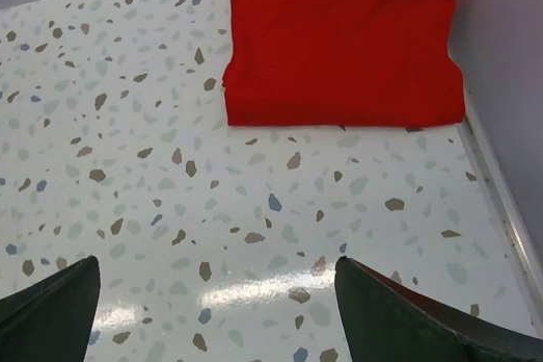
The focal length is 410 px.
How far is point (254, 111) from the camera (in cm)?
44.7
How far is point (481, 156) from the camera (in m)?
0.424
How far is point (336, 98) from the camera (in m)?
0.433
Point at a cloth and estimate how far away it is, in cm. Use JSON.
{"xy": [337, 46], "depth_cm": 45.4}
